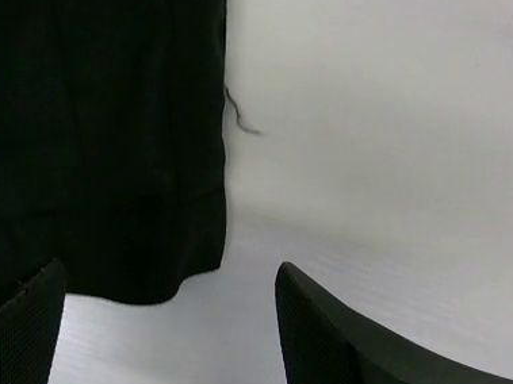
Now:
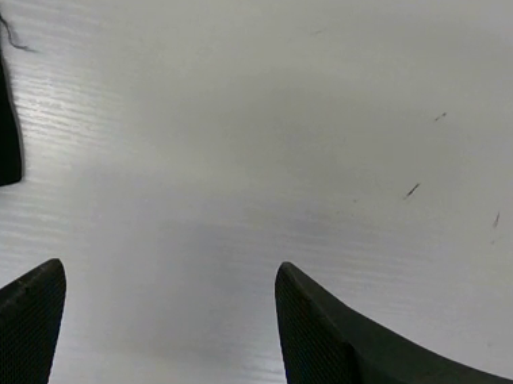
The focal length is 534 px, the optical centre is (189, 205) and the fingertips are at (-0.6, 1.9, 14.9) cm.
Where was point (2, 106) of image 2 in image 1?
[221, 189]
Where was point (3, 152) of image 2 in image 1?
[213, 236]
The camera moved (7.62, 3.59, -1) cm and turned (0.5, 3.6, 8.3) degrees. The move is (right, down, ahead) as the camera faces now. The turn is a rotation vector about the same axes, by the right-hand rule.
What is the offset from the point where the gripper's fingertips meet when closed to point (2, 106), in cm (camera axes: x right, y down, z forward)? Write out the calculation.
Match in image 1: (221, 189)
Lens distortion: small
Corrected for the turn = (221, 189) rotated by (-0.5, -3.6, -8.3) degrees = (185, 192)
Disparity in x = 185 - 2 = 183 px
Pixels from centre = 185 - 189 = -4 px
Depth = (focal length · move right - pixels from centre · move ahead) / disparity = (534 · 7.62 - (-4) · (-1)) / 183 = (4069.08 - 4) / 183 = 4065.08 / 183 = 22.2 cm
Right of the camera ≈ -7.9 cm
Down from the camera ≈ -4.2 cm
Offset = (right, down, depth) - fingertips = (-7.9, -4.2, 22.2) - (-0.6, 1.9, 14.9) = (-7.3, -6.1, 7.3) cm
Is that point where the fingertips would close? no
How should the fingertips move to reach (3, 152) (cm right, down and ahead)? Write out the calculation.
Match in image 1: (213, 236)
Lens distortion: small
Corrected for the turn = (213, 236) rotated by (-0.5, -3.6, -8.3) degrees = (184, 239)
Disparity in x = 184 - 3 = 181 px
Pixels from centre = 184 - 189 = -5 px
Depth = (focal length · move right - pixels from centre · move ahead) / disparity = (534 · 7.62 - (-5) · (-1)) / 181 = (4069.08 - 5) / 181 = 4064.08 / 181 = 22.5 cm
Right of the camera = (x - centre x) · depth / focal length = (3 - 189) · 22.5 / 534 = -7.8 cm
Down from the camera = (y - centre y) · depth / focal length = (152 - 205) · 22.5 / 534 = -2.2 cm
Offset = (right, down, depth) - fingertips = (-7.8, -2.2, 22.5) - (-0.6, 1.9, 14.9) = (-7.2, -4.1, 7.6) cm
Is that point where the fingertips would close? no
